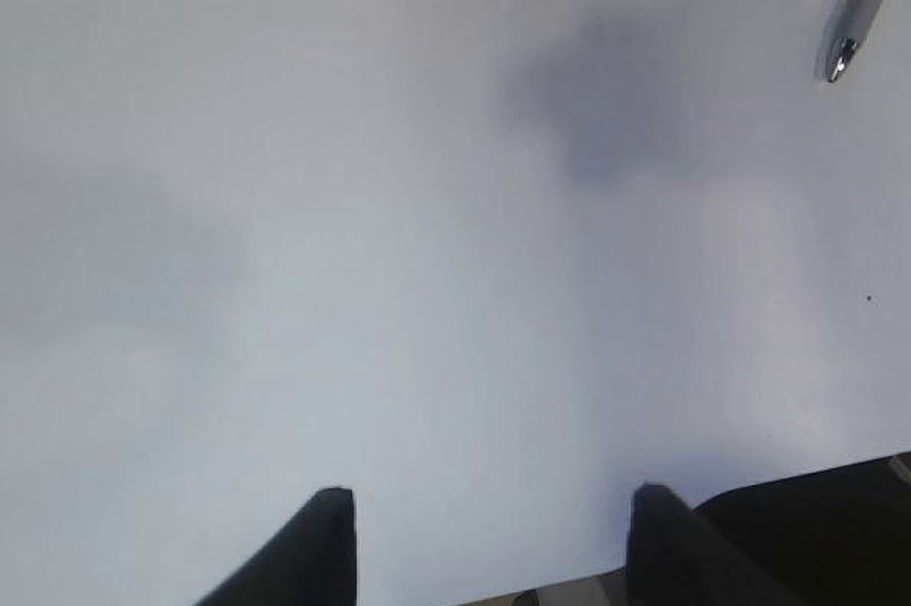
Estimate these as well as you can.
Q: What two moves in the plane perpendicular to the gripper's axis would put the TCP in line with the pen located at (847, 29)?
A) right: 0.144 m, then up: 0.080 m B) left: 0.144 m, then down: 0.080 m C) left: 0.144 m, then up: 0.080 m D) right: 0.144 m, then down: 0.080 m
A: A)
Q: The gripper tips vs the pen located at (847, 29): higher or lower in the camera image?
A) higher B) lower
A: B)
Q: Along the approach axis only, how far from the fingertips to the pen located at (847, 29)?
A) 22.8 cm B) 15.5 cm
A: A)
